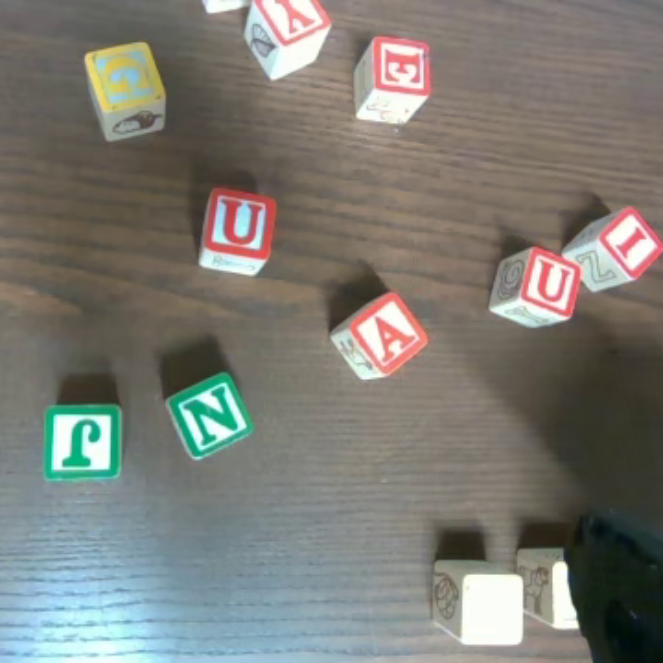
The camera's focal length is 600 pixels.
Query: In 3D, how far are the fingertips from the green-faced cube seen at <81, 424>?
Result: roughly 168 mm
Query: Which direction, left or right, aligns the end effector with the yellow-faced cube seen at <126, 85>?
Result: Left, no doubt.
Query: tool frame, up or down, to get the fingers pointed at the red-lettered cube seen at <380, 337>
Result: Shift down.
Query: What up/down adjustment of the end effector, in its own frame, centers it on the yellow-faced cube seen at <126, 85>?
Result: The gripper should go 54 mm up.
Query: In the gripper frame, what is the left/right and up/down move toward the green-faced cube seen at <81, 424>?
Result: Move the gripper 76 mm left and 70 mm down.
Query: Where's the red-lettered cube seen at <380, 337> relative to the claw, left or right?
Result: Right.
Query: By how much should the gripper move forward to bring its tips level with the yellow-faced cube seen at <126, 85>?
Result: Something like 220 mm.
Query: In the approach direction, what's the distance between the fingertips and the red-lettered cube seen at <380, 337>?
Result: Around 178 mm forward.
